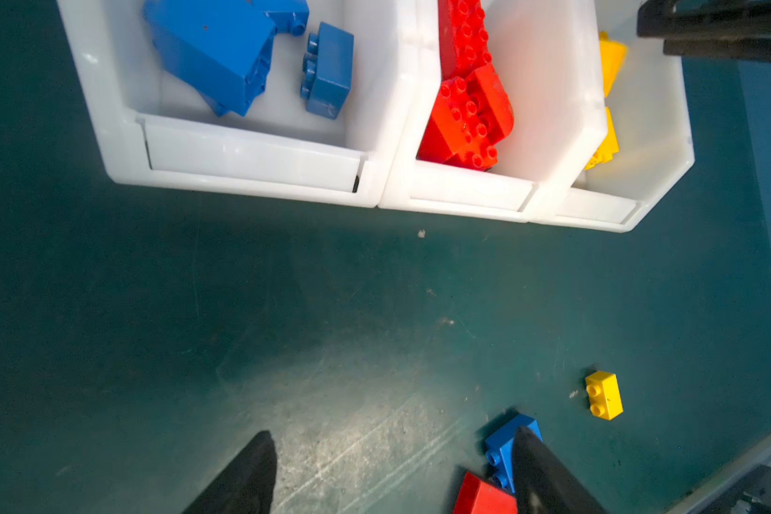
> Seen from the camera, does reaching the yellow lego at (x=603, y=389) from its left put the hand between the blue brick at (x=211, y=33) and the yellow lego at (x=603, y=389)?
A. no
B. yes
B
> Would the blue brick at (x=211, y=33) get closer to the centre if the camera's view shifted right?
A. yes
B. no
B
> If the photo were rotated 90 degrees clockwise, which would be further left: the yellow lego at (x=603, y=389) or the blue brick at (x=211, y=33)?
A. the yellow lego
B. the blue brick
A
> In pixel coordinates with the origin at the top-left and y increasing downward, which has the larger y value: the blue brick at (x=211, y=33) or the yellow lego at (x=603, y=389)?
A. the blue brick
B. the yellow lego
B
